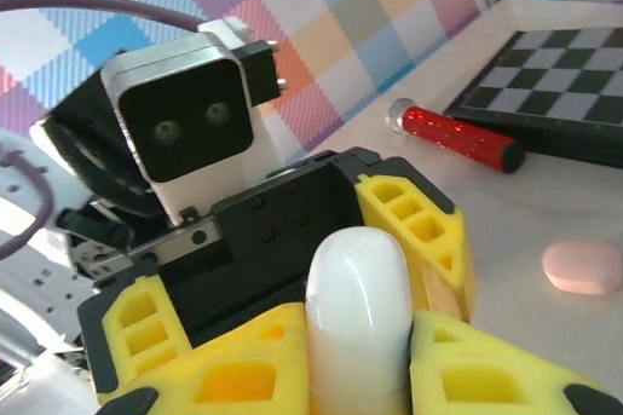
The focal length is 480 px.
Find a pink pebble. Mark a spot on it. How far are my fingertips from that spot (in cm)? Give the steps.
Where the fingertips would meet: pixel (360, 337), depth ≈ 9.3 cm
Pink pebble: pixel (588, 267), depth ≈ 37.4 cm
Ahead = object depth - fingertip depth = 37.4 - 9.3 = 28.1 cm
Right of the fingertips ≈ 18.5 cm
Down from the fingertips ≈ 5.2 cm
Total distance = √(ahead² + right² + down²) = √(28.1² + 18.5² + 5.2²) = 34.0 cm
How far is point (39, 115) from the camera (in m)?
0.675
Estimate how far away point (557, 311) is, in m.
0.386
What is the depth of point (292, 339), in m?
0.077
